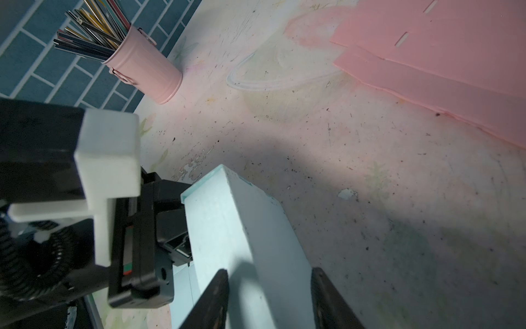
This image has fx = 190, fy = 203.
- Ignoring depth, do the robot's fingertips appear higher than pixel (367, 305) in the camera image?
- Yes.
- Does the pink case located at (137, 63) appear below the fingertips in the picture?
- No.
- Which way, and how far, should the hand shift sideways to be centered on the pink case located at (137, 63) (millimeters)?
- 246 mm to the left.
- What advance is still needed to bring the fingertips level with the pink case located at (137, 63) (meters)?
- 0.35 m.
